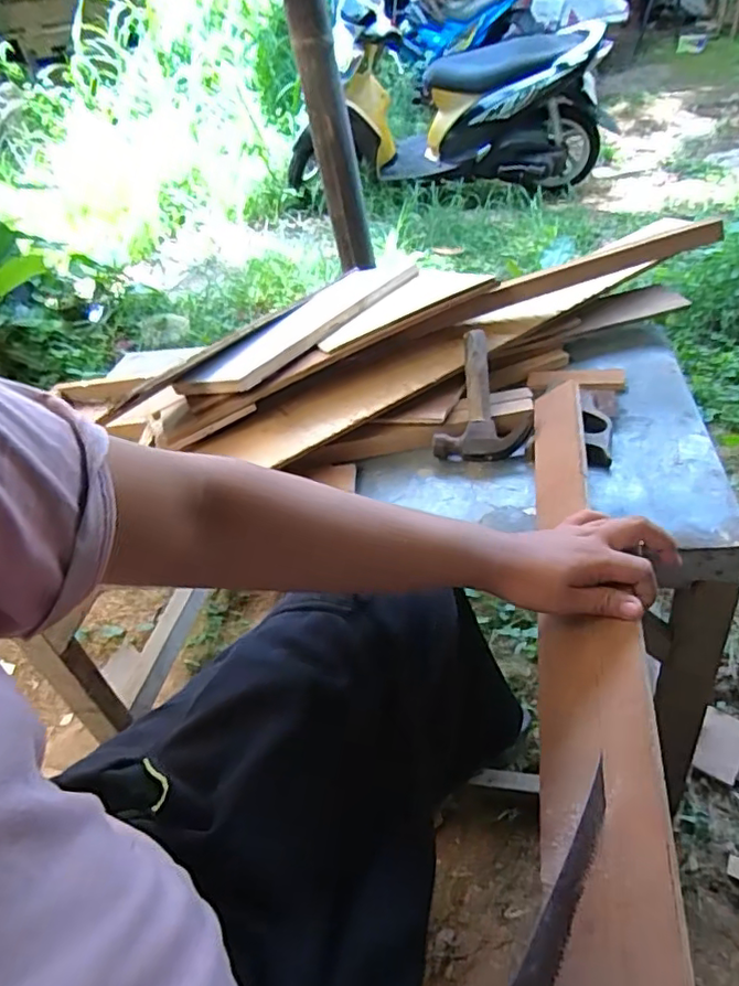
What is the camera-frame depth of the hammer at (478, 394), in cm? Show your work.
Opposite edges: (481, 329), (481, 460)
Physical size across the view ≈ 17.3 cm
Apparent size = 460 - 329 = 131 px
Focal length ≈ 640 px
Depth = focal length · physical size / apparent size = 640 · 17.3 / 131 = 84.5 cm
